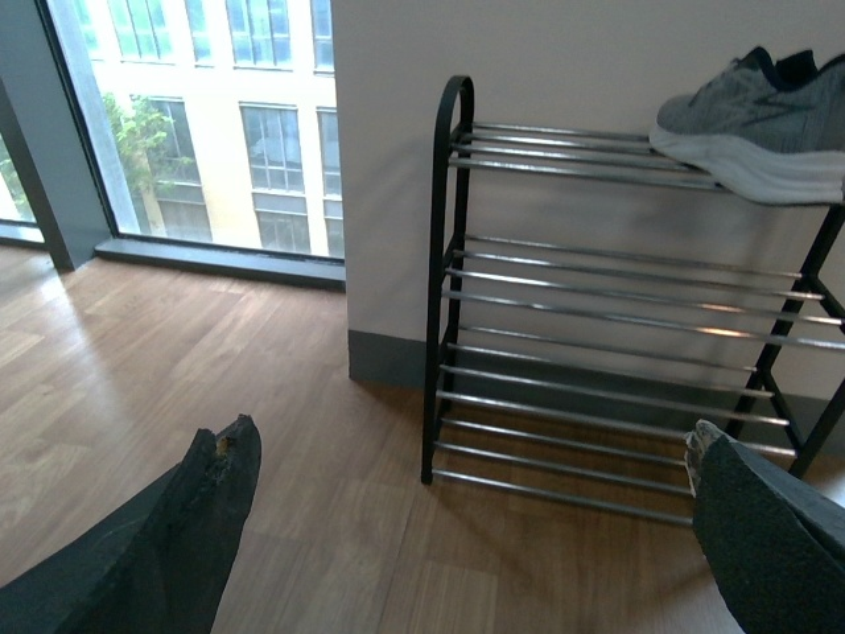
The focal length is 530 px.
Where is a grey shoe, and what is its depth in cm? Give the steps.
Pixel: (763, 126)
Endpoints: (747, 56), (747, 197)
Apparent size = 197 - 56 = 141 px
Physical size ~ 12.2 cm
Depth = focal length * physical size / apparent size = 530 * 12.2 / 141 = 45.9 cm
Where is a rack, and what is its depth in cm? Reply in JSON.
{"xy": [535, 436], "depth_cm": 80.9}
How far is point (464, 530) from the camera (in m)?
0.704
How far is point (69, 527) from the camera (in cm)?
73.5
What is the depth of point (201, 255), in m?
1.404
